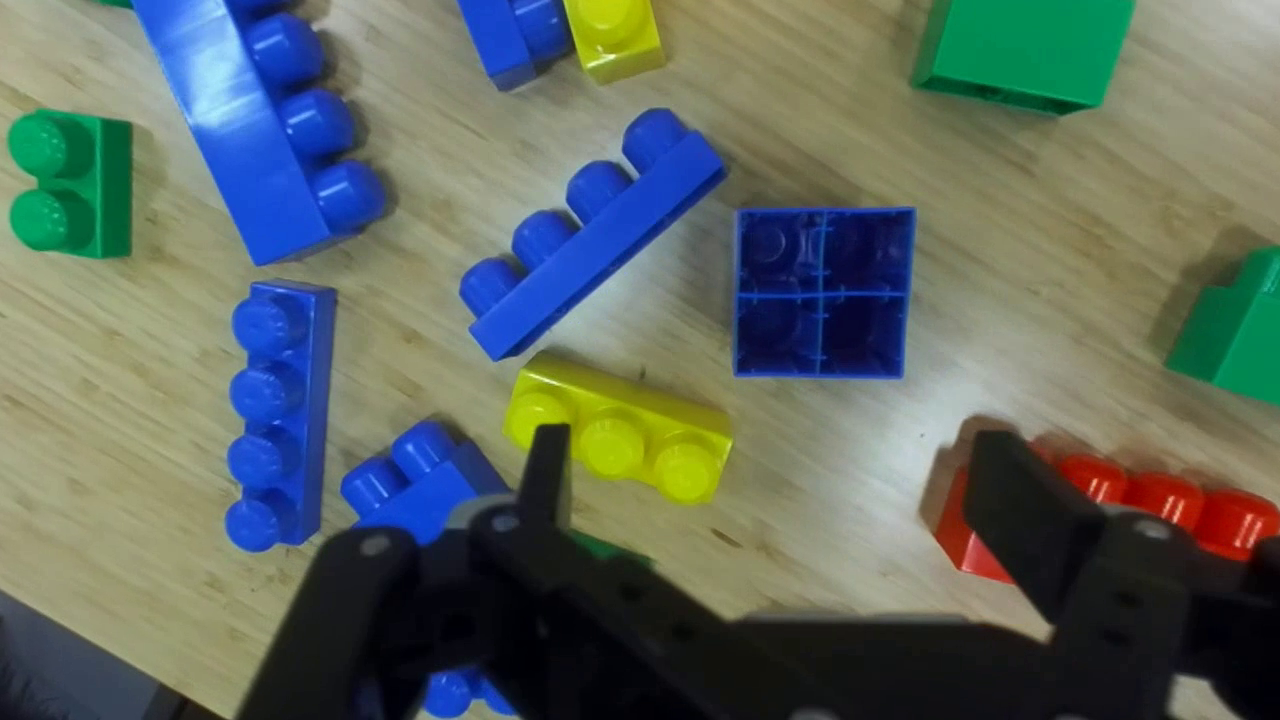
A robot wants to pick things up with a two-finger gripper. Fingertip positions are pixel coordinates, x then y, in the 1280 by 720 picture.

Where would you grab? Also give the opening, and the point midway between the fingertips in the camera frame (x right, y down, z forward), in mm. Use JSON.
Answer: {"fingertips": [[539, 177], [633, 287]], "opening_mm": 64, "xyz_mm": [-23, -58, 326]}

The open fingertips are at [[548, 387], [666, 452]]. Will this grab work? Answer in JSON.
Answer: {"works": false, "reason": "too_narrow"}

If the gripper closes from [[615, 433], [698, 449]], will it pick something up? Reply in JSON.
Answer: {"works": false, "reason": "too_narrow"}

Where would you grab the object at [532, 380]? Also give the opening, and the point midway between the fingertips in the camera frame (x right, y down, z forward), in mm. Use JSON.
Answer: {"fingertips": [[581, 476], [654, 359]], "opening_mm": 64, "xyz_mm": [-10, 25, 325]}

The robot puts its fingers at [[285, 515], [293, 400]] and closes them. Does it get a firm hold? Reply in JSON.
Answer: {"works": false, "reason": "too_narrow"}

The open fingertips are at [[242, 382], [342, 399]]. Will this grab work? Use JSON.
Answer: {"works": true}

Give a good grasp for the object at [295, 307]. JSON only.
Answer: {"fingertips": [[220, 398], [357, 404]]}

